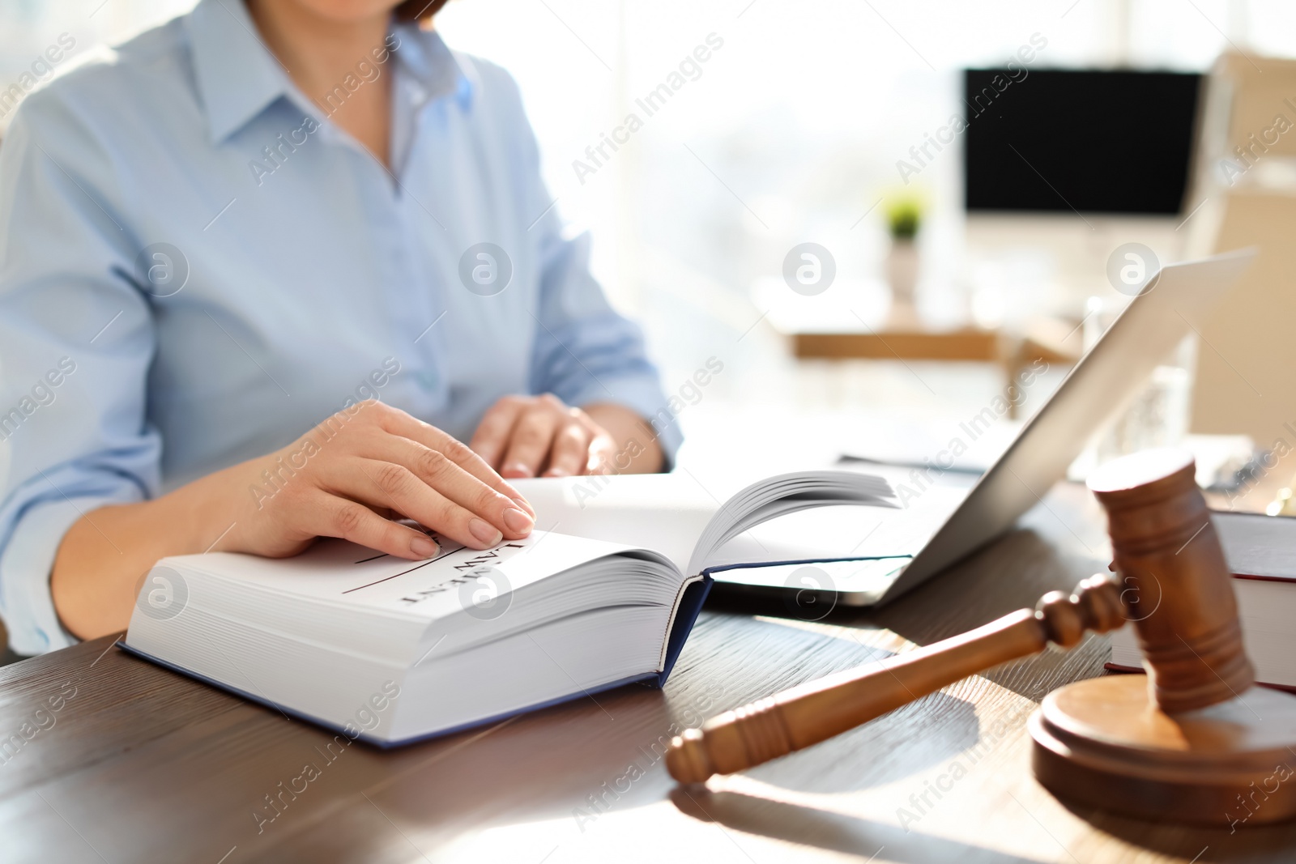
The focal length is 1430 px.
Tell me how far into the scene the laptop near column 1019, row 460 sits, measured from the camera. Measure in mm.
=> Close to 716 millimeters.
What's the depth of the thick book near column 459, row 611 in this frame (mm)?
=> Somewhere near 567 millimeters.
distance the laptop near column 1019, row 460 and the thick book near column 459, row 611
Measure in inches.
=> My estimate is 12.1 inches.
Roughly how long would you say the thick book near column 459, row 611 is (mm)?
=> around 329 millimeters
